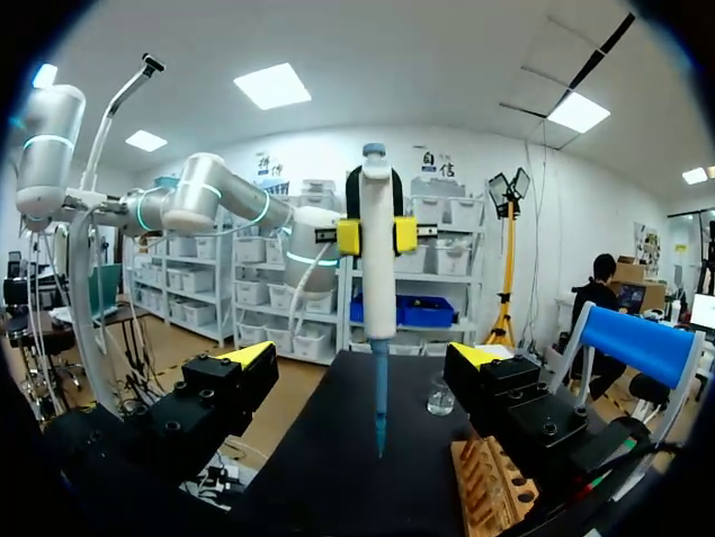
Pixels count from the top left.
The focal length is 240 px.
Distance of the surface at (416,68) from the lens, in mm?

1384

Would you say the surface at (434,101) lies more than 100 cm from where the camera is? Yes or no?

yes

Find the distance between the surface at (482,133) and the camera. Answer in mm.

2171

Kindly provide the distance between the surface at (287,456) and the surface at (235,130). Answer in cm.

338

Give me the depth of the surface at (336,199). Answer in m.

2.21

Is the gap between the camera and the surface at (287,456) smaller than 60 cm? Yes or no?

yes

